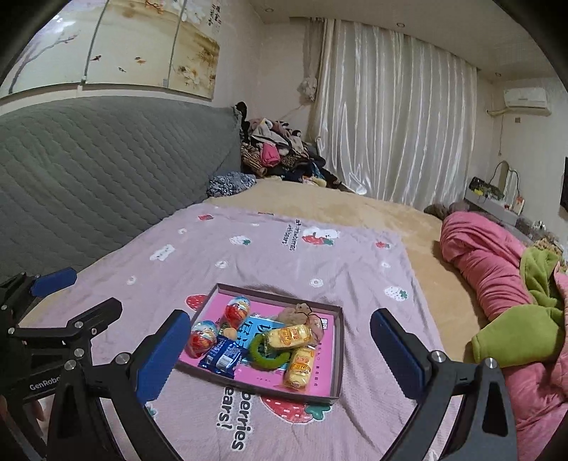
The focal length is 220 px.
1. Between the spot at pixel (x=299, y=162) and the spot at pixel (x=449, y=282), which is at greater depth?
The spot at pixel (x=299, y=162) is more distant.
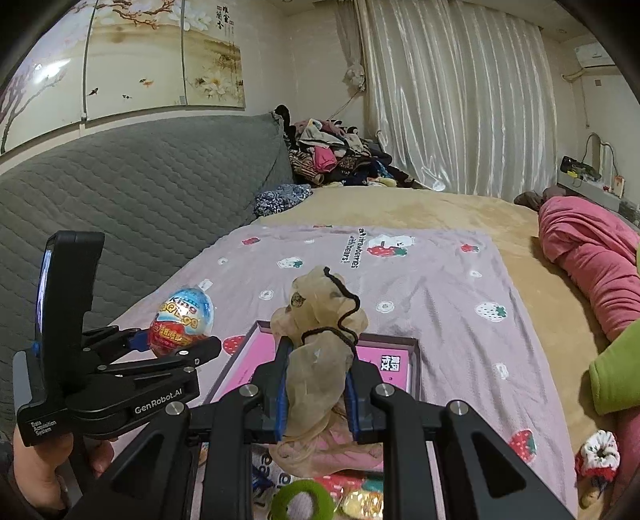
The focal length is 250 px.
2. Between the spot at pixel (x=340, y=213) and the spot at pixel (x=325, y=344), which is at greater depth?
The spot at pixel (x=340, y=213) is more distant.
